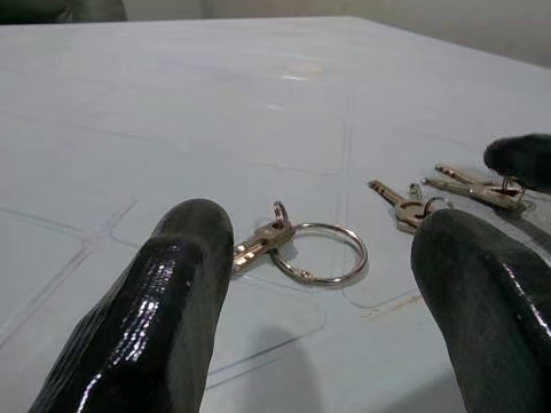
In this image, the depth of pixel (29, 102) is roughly 38 cm.
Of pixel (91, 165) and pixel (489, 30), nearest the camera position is pixel (91, 165).
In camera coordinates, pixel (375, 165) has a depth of 30 cm.
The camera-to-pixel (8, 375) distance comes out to 14 cm.
